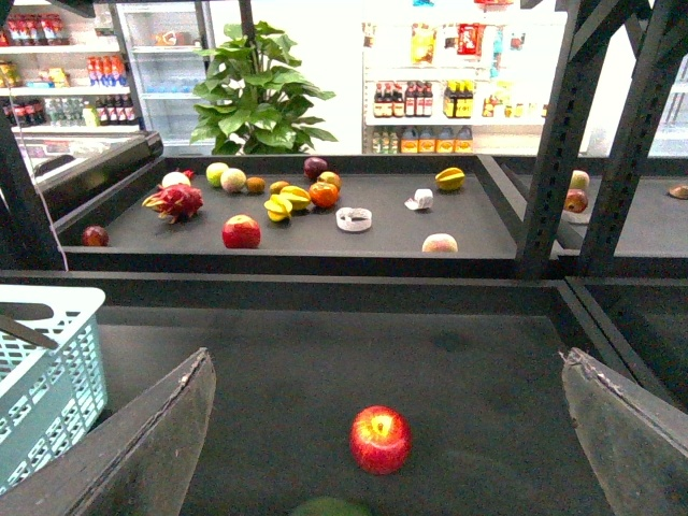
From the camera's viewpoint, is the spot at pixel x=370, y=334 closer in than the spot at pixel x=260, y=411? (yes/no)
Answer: No.
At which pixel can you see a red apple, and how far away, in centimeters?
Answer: x=378, y=439, 53.0 cm
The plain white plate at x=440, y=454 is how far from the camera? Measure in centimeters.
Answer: The camera can't see the plain white plate from here.
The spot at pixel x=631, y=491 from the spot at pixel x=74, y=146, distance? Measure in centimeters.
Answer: 177.8 cm or so.
